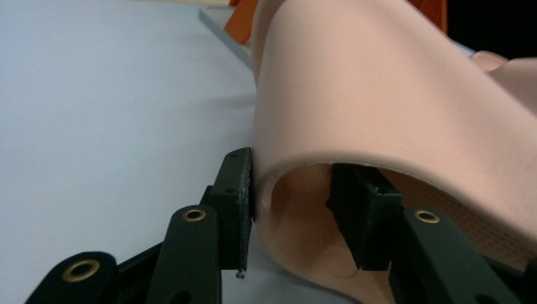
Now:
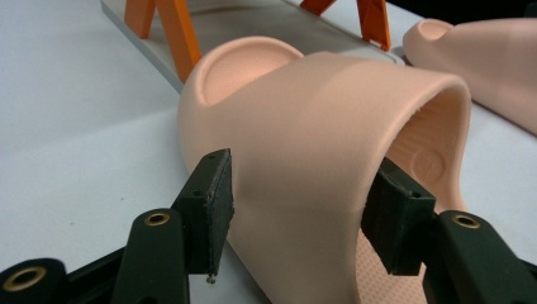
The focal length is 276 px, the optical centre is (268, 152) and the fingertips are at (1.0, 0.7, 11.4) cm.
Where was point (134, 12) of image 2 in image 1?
[237, 21]
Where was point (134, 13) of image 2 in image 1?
[237, 22]
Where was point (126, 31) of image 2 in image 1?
[223, 36]
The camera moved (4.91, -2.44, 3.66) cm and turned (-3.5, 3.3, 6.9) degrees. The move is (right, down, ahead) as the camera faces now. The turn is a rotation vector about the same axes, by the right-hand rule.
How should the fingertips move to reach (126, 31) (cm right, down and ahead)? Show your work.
Match in image 1: (223, 36)
Lens distortion: small
With the camera's turn undone = (223, 36) rotated by (3.5, -3.3, -6.9) degrees = (190, 22)
Parallax in x = 190 - 126 = 64 px
Pixels from centre = 190 - 268 = -78 px
Depth = (focal length × move right - pixels from centre × move ahead) / parallax = (276 × 4.91 - (-78) × 3.66) / 64 = (1355.16 - (-285.48)) / 64 = 1640.64 / 64 = 25.6 cm
Right of the camera ≈ -13.4 cm
Down from the camera ≈ -11.4 cm
From the fingertips = (right, down, depth) - fingertips = (-13.4, -11.4, 25.6) - (1.0, 0.7, 11.4) = (-14.4, -12.1, 14.2) cm
Would closing now pinch that exact spot? no
